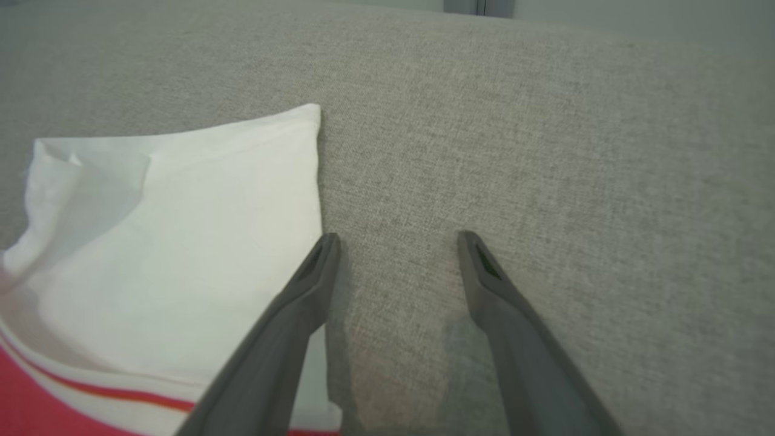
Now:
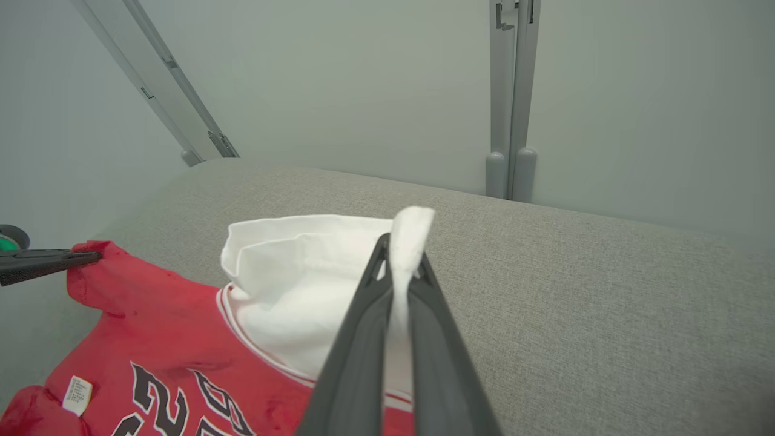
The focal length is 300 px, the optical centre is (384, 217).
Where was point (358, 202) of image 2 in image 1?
[174, 37]
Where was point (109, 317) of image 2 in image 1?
out of view
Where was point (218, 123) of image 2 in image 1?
out of view
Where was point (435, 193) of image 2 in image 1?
[325, 5]
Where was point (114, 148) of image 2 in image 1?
out of view
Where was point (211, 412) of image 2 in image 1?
out of view
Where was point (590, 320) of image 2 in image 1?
[655, 282]
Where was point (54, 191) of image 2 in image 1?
out of view
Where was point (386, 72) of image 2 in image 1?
out of view
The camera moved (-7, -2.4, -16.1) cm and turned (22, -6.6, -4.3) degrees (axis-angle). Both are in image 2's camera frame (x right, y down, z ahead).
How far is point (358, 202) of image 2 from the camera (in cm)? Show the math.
Same point in image 1: (174, 37)
Lens distortion: small
Without the rotation = (174, 37) rotated by (-22, 6.6, 4.3) degrees = (253, 165)
Shift in x = 253 - 358 = -105 px
Pixels from centre = 253 - 384 = -131 px
Depth = (focal length × move right - pixels from centre × move ahead) / shift = (300 × (-7) - (-131) × (-16.1)) / (-105) = (-2100 - 2109.1) / (-105) = -4209.1 / (-105) = 40.1 cm
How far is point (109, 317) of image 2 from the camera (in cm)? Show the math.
Same point in image 1: out of view, so can't triangulate
Depth ≈ 32.4 cm
